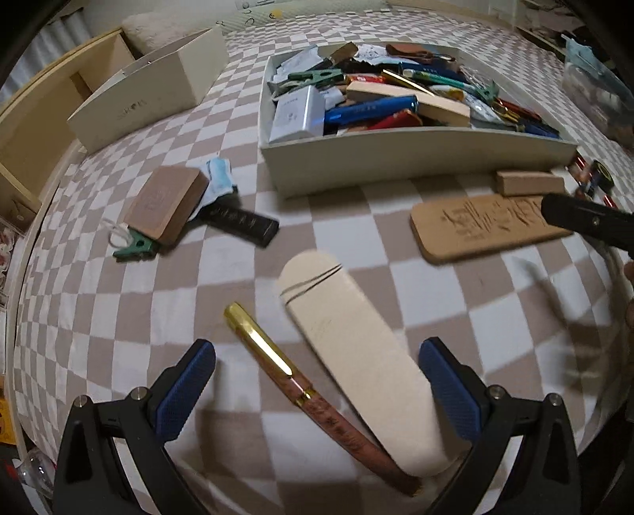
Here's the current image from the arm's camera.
Can you estimate how far pixel x=301, y=319 is from pixel x=304, y=272? Use millimetres. Number only.
=> 25
In this picture, how far from the camera is pixel x=301, y=319? Use millimetres. Number only.
=> 115
Guess how far pixel x=118, y=251 is from the lens. Use millimetres. Number only.
=> 155
Out of pixel x=512, y=178 and pixel x=220, y=469, which one is the farther away?
=> pixel x=512, y=178
Need the farther of pixel x=155, y=165 and pixel x=455, y=330 from the camera.
=> pixel x=155, y=165
camera to pixel x=304, y=272 distance pls
Use millimetres. Number only.
=> 125
